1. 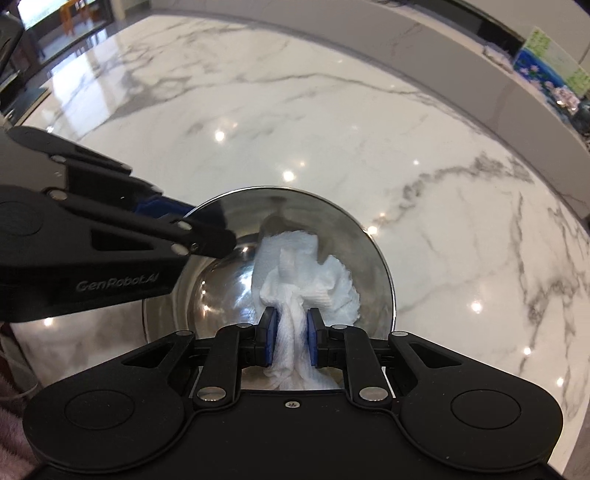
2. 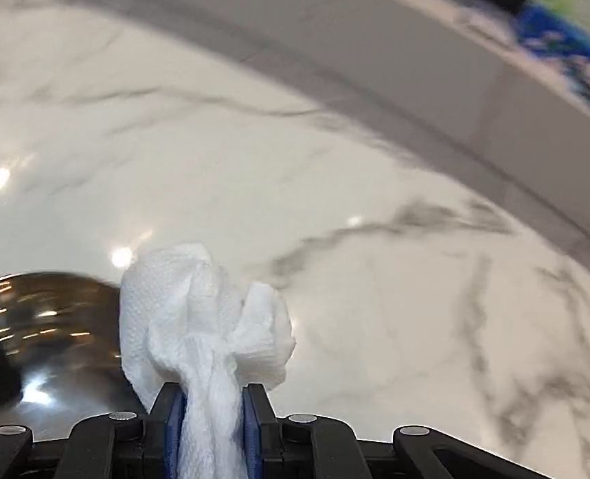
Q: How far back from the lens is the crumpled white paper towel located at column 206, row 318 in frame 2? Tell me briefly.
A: It's roughly 14.7 centimeters from the lens.
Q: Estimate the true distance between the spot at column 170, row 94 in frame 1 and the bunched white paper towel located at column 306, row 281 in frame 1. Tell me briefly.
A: About 31.5 centimeters.
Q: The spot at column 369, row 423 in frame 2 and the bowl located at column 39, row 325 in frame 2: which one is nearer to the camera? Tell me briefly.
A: The bowl located at column 39, row 325 in frame 2 is closest.
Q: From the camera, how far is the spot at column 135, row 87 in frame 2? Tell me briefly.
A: I'd say 44.7 centimeters.
